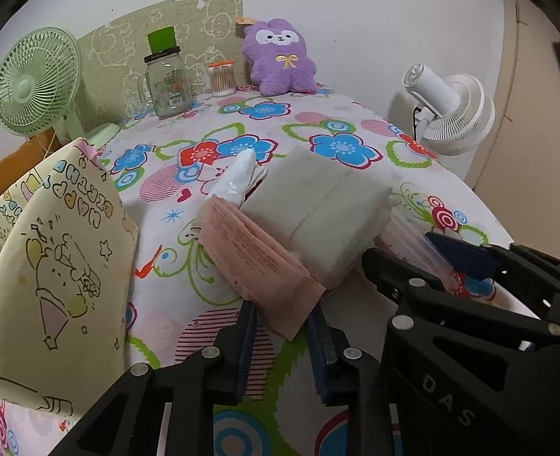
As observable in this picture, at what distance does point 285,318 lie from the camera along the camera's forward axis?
0.11 m

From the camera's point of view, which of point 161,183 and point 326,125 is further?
point 326,125

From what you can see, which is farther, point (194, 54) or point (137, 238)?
point (194, 54)

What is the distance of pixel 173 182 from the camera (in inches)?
8.85

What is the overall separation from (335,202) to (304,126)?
0.677ft

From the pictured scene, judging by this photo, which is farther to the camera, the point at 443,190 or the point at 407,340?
the point at 443,190

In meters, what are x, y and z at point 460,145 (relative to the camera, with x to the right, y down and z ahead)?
(0.483, -0.234, 0.469)

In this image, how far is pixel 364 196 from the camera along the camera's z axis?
0.416 feet

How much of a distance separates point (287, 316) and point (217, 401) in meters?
0.06

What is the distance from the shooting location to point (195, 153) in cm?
26.6

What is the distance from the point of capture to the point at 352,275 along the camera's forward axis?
141mm

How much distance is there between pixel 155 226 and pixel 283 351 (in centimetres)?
14.7

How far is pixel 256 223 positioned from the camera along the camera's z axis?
146 millimetres

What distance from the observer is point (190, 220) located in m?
0.18

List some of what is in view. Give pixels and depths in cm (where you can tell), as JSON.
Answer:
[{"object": "glass jar", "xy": [167, 82]}, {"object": "pink flat pack", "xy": [261, 263], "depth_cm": 12.2}, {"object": "cotton-swab tub", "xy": [222, 79], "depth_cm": 42.7}, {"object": "purple plush", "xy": [282, 57], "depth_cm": 38.3}, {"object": "green fan", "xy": [38, 90]}, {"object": "white tissue packet", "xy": [234, 178], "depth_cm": 18.4}]

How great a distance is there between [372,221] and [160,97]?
44.0 cm

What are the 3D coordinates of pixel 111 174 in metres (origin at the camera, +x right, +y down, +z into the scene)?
(-0.236, -0.080, 0.265)

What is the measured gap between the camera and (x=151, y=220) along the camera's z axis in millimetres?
189
